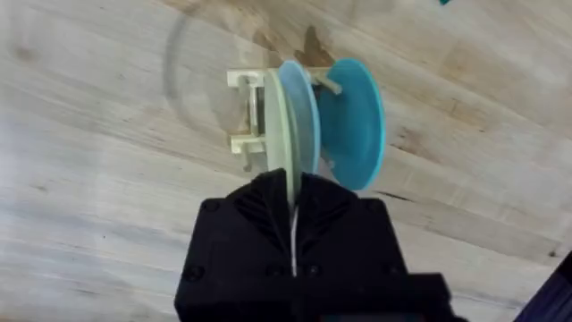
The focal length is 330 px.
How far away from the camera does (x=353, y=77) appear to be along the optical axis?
0.868 ft

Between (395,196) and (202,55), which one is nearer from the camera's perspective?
(202,55)

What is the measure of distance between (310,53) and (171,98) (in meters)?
0.143

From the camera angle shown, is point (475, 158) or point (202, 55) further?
point (475, 158)

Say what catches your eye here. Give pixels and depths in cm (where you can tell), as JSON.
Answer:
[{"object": "pale yellow-green plate", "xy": [284, 134]}, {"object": "small wooden dish rack", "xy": [254, 143], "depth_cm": 33.3}, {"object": "light blue plate", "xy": [299, 105]}, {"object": "teal plate", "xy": [354, 121], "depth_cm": 27.4}]

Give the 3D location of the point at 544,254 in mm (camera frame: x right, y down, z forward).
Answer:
(395, 152, 505)

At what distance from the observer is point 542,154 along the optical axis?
42.6 cm

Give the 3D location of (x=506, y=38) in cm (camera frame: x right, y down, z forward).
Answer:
(23.5, -12.8, 35.4)

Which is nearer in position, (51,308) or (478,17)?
(478,17)

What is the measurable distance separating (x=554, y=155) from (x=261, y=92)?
397 millimetres

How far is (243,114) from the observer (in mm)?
335

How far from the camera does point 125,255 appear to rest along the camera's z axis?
374 millimetres

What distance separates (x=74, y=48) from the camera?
0.286 meters

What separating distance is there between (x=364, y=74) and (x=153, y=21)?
0.624 feet

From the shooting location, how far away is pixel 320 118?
1.086ft

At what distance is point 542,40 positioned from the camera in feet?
1.189

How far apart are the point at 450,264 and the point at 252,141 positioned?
35.3cm

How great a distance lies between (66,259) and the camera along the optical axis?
14.29 inches
